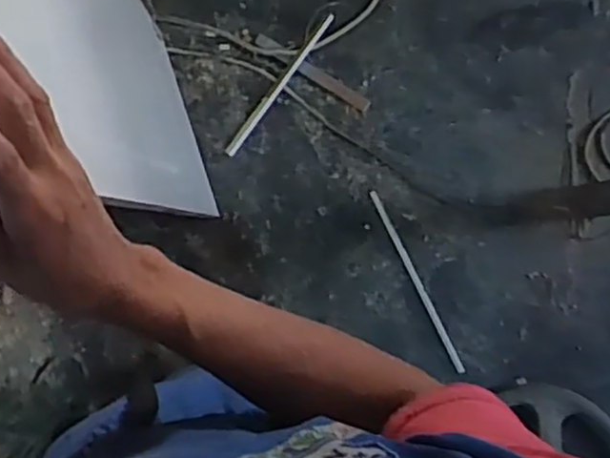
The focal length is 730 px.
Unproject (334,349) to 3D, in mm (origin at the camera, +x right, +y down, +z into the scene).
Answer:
(20, 83, 503)

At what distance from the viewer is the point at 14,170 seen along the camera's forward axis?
37.1cm

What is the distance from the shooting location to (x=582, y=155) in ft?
5.083

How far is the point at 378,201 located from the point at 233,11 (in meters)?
0.485

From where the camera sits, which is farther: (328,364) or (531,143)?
(531,143)

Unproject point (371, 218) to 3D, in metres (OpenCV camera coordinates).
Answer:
(0.136, -0.021, 1.500)

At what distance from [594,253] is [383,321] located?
442 mm

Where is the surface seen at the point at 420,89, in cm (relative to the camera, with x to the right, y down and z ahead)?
(24.2, -29.1, 152.4)

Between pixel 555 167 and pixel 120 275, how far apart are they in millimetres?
1224

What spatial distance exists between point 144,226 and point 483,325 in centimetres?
71.8

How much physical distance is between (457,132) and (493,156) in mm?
87

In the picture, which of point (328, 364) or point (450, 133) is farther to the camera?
point (450, 133)

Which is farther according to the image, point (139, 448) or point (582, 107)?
point (582, 107)

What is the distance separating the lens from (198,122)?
1.499 metres

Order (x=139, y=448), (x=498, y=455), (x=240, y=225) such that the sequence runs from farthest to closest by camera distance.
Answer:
(x=240, y=225) → (x=139, y=448) → (x=498, y=455)

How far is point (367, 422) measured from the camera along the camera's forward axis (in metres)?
0.497

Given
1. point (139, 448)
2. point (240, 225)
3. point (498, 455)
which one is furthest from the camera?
point (240, 225)

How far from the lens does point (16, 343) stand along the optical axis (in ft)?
4.659

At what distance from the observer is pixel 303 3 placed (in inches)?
58.96

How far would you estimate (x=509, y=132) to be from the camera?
146.8cm

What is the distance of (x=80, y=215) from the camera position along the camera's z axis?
42.5 cm

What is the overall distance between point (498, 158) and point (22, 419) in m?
1.068

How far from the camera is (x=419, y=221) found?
149.5 centimetres
